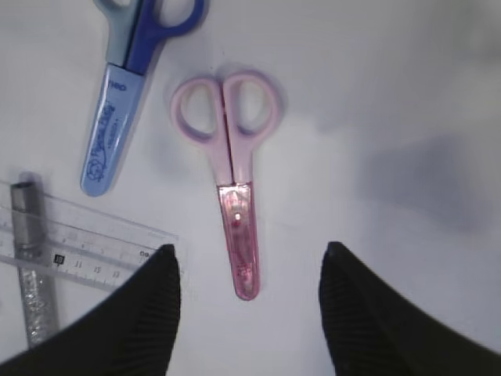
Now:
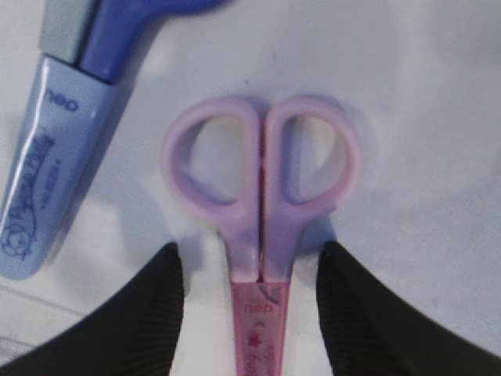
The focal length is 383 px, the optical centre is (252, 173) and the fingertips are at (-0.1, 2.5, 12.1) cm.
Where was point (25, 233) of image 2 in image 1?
[100, 164]
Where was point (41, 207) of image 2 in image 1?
[108, 147]
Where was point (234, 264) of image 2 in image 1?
[217, 174]
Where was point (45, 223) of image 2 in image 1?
[111, 157]
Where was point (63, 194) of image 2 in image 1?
[119, 139]
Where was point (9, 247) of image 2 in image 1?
[90, 174]
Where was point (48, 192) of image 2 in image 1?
[112, 138]
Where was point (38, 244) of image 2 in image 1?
[107, 170]
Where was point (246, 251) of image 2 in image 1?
[223, 165]
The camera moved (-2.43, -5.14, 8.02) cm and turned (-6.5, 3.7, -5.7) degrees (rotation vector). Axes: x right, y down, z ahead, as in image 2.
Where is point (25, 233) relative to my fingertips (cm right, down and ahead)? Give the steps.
Same point in image 1: (100, 164)
Lens distortion: small
Without the rotation = (100, 164) rotated by (6.5, -3.7, 5.7) degrees = (73, 102)
Disparity in y = 102 − 233 = -131 px
Pixels from centre = 102 − 173 = -71 px
Depth = (focal length × move down − pixels from centre × move ahead) ÷ disparity = (383 × (-5.14) − (-71) × 8.02) ÷ (-131) = (-1968.62 − (-569.42)) ÷ (-131) = -1399.2 ÷ (-131) = 10.7 cm
Right of the camera = (x − centre x) × depth ÷ focal length = (25 − 252) × 10.7 ÷ 383 = -6.3 cm
Down from the camera = (y − centre y) × depth ÷ focal length = (233 − 173) × 10.7 ÷ 383 = 1.7 cm
From the fingertips = (right, down, depth) − fingertips = (-6.3, 1.7, 10.7) − (-0.1, 2.5, 12.1) = (-6.2, -0.8, -1.4) cm
Would the fingertips close on that exact spot? no
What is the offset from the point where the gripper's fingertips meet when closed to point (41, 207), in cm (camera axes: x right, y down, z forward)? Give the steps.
Same point in image 1: (108, 147)
Lens distortion: small
Without the rotation = (108, 147) rotated by (6.5, -3.7, 5.7) degrees = (82, 85)
Disparity in y = 85 − 207 = -122 px
Pixels from centre = 85 − 173 = -88 px
Depth = (focal length × move down − pixels from centre × move ahead) ÷ disparity = (383 × (-5.14) − (-88) × 8.02) ÷ (-122) = (-1968.62 − (-705.76)) ÷ (-122) = -1262.86 ÷ (-122) = 10.4 cm
Right of the camera = (x − centre x) × depth ÷ focal length = (41 − 252) × 10.4 ÷ 383 = -5.7 cm
Down from the camera = (y − centre y) × depth ÷ focal length = (207 − 173) × 10.4 ÷ 383 = 0.9 cm
From the fingertips = (right, down, depth) − fingertips = (-5.7, 0.9, 10.4) − (-0.1, 2.5, 12.1) = (-5.6, -1.6, -1.7) cm
Would the fingertips close on that exact spot? no
